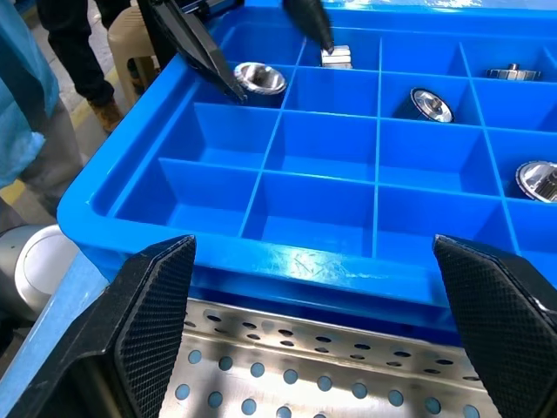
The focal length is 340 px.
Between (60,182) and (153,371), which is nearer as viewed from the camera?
(153,371)

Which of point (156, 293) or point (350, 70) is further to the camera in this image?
point (350, 70)

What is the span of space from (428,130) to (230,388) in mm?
159

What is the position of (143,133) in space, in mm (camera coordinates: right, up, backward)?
(-62, 37, -159)

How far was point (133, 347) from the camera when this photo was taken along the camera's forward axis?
2.44 inches

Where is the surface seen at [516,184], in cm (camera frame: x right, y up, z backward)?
(11.8, 1.4, -16.5)

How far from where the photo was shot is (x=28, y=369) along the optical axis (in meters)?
0.15

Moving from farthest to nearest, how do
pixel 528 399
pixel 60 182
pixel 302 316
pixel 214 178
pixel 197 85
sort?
pixel 60 182
pixel 197 85
pixel 214 178
pixel 302 316
pixel 528 399

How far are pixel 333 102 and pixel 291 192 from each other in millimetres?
92

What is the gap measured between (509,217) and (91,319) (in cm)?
15.1

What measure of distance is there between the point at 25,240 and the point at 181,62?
219 millimetres

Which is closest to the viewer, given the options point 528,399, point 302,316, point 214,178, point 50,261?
point 528,399

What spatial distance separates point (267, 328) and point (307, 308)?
2.2 cm

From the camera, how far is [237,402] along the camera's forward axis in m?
0.14

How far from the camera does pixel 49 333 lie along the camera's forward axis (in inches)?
6.25

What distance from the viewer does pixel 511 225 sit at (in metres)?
0.13

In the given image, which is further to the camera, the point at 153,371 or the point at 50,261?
the point at 50,261

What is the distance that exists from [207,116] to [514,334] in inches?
6.92

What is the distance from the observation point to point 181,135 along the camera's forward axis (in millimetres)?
187

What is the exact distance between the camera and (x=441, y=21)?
218 mm

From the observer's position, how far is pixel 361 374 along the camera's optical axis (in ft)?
0.48

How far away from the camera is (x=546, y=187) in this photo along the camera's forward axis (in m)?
0.16

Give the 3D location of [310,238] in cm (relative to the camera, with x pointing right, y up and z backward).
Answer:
(1.8, -1.3, -17.1)
